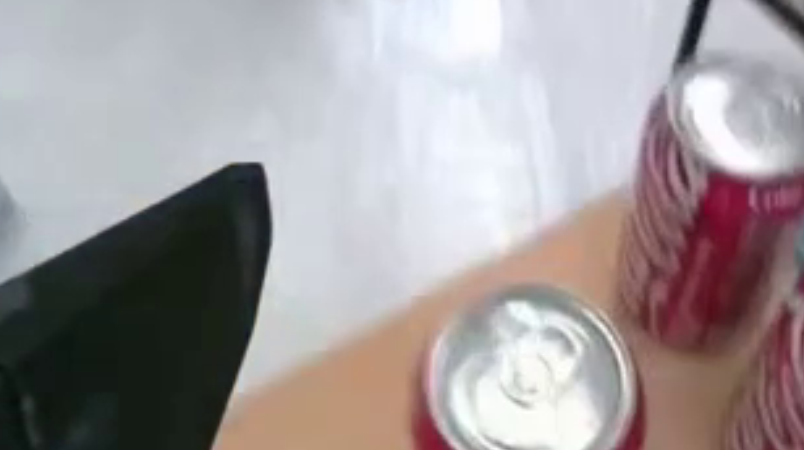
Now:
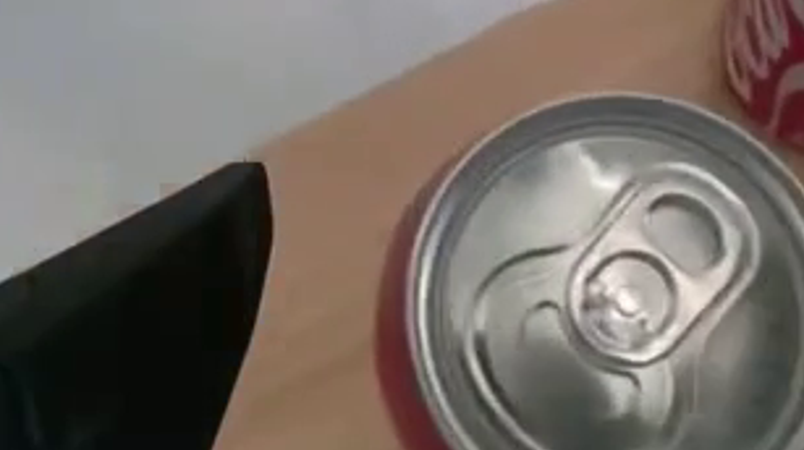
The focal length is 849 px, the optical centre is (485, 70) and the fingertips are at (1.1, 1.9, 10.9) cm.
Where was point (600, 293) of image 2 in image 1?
[515, 371]
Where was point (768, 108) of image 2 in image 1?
[648, 317]
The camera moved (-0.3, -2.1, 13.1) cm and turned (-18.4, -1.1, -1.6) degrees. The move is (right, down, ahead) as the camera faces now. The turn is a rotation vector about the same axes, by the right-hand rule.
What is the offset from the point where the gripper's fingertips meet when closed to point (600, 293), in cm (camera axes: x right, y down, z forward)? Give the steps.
Match in image 1: (515, 371)
Lens distortion: small
With the camera's turn undone = (515, 371) rotated by (18.4, 1.1, 1.6) degrees = (525, 88)
Parallax in y = 88 - 293 = -205 px
Pixels from centre = 88 - 70 = 18 px
Depth = (focal length · move down - pixels from centre · move ahead) / parallax = (849 · (-2.1) - 18 · 13.1) / (-205) = (-1782.9 - 235.8) / (-205) = -2018.7 / (-205) = 9.8 cm
Right of the camera = (x - centre x) · depth / focal length = (600 - 485) · 9.8 / 849 = 1.3 cm
Down from the camera = (y - centre y) · depth / focal length = (293 - 70) · 9.8 / 849 = 2.6 cm
From the fingertips = (right, down, depth) - fingertips = (1.3, 2.6, 9.8) - (1.1, 1.9, 10.9) = (0.2, 0.7, -1.1) cm
Is that point where the fingertips would close? yes
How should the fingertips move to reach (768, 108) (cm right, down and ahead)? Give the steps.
Match in image 1: (648, 317)
Lens distortion: small
With the camera's turn undone = (648, 317) rotated by (18.4, 1.1, 1.6) degrees = (655, 43)
Parallax in x = 655 - 768 = -113 px
Pixels from centre = 655 - 485 = 170 px
Depth = (focal length · move right - pixels from centre · move ahead) / parallax = (849 · (-0.3) - 170 · 13.1) / (-113) = (-254.7 - 2227) / (-113) = -2481.7 / (-113) = 22.0 cm
Right of the camera = (x - centre x) · depth / focal length = (768 - 485) · 22.0 / 849 = 7.3 cm
Down from the camera = (y - centre y) · depth / focal length = (108 - 70) · 22.0 / 849 = 1.0 cm
From the fingertips = (right, down, depth) - fingertips = (7.3, 1.0, 22.0) - (1.1, 1.9, 10.9) = (6.2, -0.9, 11.1) cm
Is that point where the fingertips would close? no
